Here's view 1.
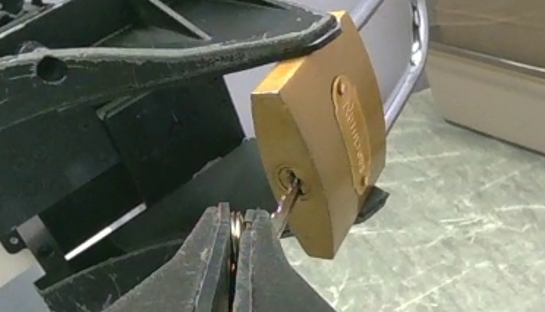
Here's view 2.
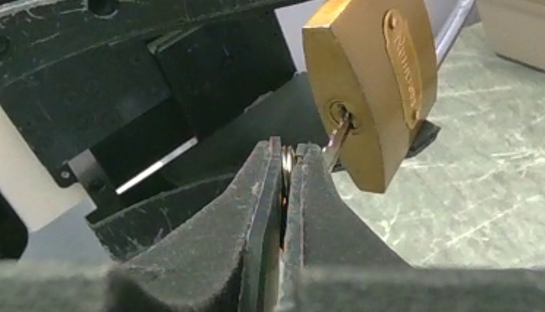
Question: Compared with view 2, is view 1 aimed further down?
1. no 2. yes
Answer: 1. no

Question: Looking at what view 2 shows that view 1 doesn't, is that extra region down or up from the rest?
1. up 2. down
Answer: 2. down

